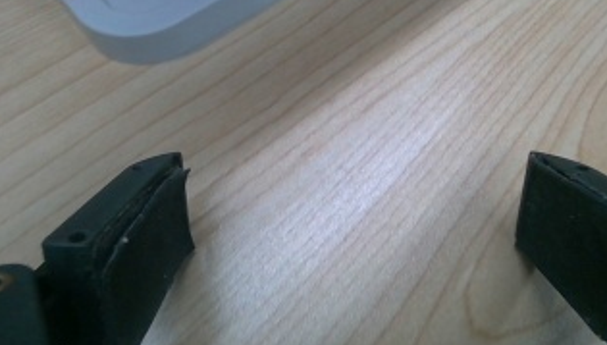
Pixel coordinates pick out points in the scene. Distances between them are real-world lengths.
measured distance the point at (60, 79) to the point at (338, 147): 3 in
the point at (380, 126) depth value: 5 in
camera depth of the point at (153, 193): 3 in
